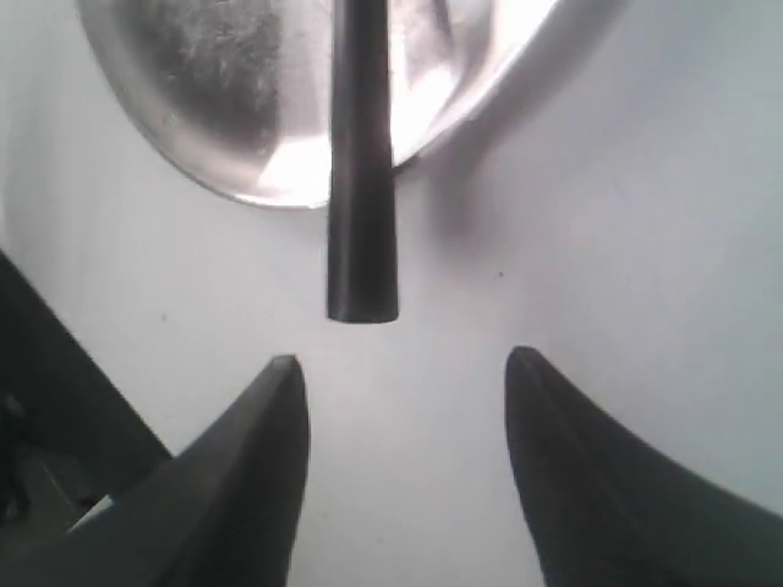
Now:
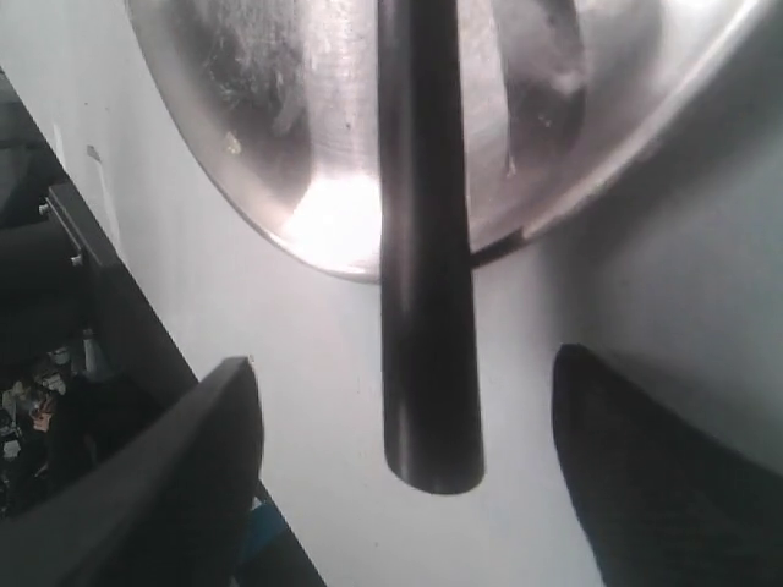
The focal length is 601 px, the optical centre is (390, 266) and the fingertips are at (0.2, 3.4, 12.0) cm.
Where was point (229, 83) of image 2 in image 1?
[172, 70]
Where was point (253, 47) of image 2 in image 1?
[199, 41]
